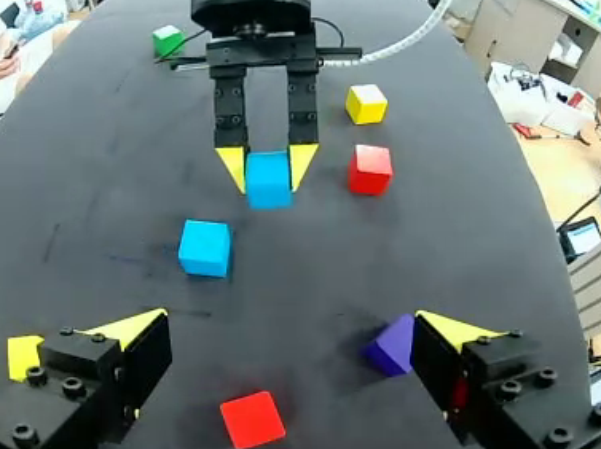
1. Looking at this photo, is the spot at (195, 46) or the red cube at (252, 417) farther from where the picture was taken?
spot at (195, 46)
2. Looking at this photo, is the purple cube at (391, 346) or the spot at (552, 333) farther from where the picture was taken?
spot at (552, 333)
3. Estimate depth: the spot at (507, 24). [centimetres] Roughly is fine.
134
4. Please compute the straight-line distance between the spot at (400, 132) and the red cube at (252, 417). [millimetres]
299
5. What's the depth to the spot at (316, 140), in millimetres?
226
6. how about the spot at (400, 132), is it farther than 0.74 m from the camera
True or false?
False
